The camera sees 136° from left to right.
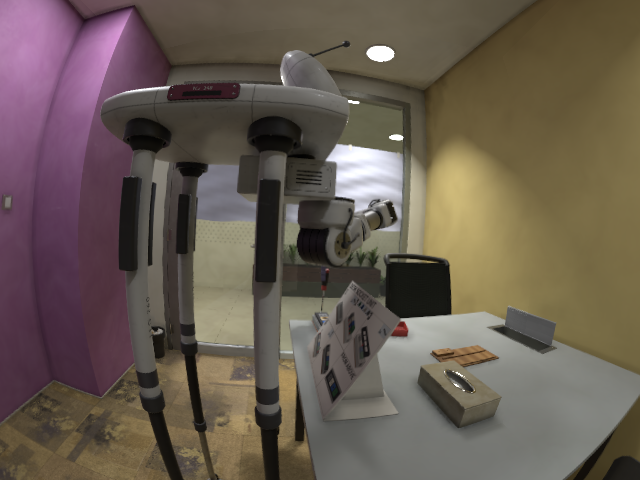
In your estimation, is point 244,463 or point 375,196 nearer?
point 244,463

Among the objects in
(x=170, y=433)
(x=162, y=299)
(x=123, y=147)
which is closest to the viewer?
(x=170, y=433)

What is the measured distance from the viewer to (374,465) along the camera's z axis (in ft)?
1.27

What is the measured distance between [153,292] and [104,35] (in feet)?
6.82

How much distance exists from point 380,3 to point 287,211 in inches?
68.30

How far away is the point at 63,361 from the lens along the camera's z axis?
3.546ft

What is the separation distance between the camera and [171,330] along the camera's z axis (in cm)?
205.6

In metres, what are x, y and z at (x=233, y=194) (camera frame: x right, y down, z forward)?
(-0.709, -0.373, 2.117)

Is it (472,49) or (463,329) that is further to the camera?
(472,49)

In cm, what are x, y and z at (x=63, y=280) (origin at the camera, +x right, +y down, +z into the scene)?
(-152.4, 24.1, 107.8)

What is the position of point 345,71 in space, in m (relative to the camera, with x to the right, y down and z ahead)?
(0.236, -1.559, 2.160)

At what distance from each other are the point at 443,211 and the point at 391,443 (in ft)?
6.40

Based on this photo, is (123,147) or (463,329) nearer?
(463,329)

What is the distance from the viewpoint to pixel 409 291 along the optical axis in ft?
4.73

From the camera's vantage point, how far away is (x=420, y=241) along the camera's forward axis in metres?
2.37

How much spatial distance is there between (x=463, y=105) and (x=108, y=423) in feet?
10.64

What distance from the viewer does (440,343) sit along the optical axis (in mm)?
1002

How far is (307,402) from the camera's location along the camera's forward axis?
1.999ft

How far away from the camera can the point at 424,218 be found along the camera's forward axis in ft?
7.75

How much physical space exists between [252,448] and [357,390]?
0.97 meters

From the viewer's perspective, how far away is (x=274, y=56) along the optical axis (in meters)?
1.95

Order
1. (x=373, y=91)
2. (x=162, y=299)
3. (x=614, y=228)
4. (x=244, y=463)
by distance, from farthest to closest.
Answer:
1. (x=373, y=91)
2. (x=162, y=299)
3. (x=244, y=463)
4. (x=614, y=228)

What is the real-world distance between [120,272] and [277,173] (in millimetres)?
1826
